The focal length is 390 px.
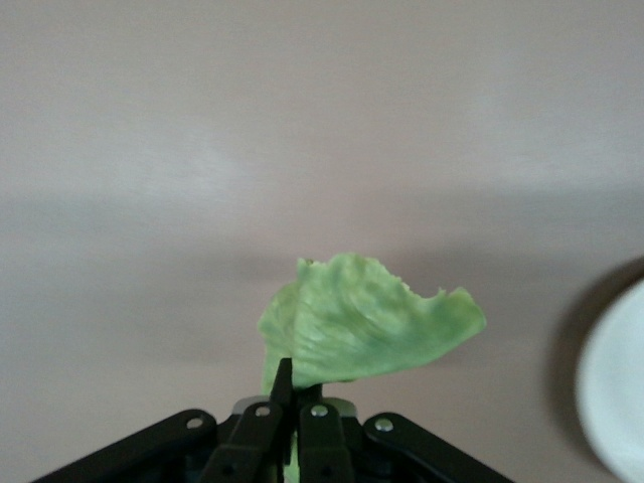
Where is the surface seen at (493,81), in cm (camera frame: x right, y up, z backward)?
(12.5, 12.3, -28.8)

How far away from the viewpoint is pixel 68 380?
1.120 feet

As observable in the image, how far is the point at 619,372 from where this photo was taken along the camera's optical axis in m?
0.31

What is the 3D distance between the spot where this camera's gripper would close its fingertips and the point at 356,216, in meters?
0.17

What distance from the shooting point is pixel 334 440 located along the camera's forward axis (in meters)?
0.10

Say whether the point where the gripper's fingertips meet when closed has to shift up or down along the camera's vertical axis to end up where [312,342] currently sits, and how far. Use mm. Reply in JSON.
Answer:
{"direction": "up", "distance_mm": 28}

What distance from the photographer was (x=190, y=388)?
1.103ft

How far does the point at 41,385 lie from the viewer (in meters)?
0.34

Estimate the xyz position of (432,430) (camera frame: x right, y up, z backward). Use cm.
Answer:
(9.1, -15.8, -33.1)

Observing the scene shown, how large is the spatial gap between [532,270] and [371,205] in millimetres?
138

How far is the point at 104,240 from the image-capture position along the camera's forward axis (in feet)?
1.05

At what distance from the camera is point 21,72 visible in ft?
1.00

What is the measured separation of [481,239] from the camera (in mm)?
306

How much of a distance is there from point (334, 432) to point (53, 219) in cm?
32.2

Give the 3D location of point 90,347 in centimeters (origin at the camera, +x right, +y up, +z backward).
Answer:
(-20.4, -8.8, -33.6)

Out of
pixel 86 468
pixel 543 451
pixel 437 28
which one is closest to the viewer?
pixel 86 468

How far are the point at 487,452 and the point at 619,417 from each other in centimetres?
10.7

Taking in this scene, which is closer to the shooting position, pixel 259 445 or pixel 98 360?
pixel 259 445

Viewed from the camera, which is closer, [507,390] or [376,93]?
[376,93]

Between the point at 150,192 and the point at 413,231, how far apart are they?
0.21 metres

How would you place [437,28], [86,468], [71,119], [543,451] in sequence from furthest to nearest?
[543,451] → [71,119] → [437,28] → [86,468]

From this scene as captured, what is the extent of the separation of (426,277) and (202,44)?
9.83 inches

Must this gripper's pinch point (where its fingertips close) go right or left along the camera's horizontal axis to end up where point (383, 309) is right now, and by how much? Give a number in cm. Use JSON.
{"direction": "right", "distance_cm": 3.1}

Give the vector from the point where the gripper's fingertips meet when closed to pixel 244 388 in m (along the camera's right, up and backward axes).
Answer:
(-0.059, -0.061, -0.170)

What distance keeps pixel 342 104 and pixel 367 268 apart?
0.19m

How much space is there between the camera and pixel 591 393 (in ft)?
1.00

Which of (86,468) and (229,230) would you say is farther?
(229,230)
